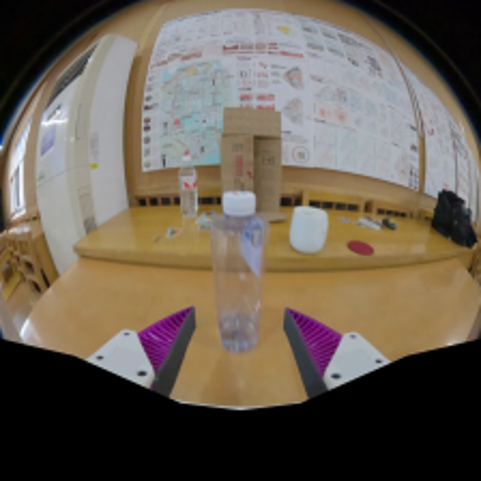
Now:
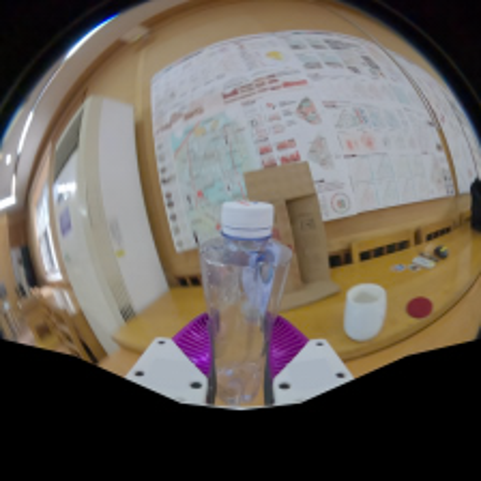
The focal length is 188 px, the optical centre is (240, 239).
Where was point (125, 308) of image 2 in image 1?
[88, 219]
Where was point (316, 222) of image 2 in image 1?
[276, 161]
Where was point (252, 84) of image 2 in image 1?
[253, 45]
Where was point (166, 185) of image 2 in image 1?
[147, 111]
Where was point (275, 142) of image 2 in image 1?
[257, 93]
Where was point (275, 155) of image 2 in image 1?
[254, 103]
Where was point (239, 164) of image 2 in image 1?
[219, 103]
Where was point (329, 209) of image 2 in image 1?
[289, 156]
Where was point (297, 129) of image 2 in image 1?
[279, 88]
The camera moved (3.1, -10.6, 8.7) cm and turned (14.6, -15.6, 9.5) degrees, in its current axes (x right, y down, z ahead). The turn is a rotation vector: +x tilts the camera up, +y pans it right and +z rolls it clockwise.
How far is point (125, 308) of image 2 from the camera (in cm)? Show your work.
In image 1: (88, 219)
Lens distortion: too large to triangulate
Estimated depth ≈ 62.4 cm
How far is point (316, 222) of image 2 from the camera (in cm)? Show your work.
In image 1: (276, 161)
Lens distortion: too large to triangulate
Estimated depth ≈ 56.8 cm
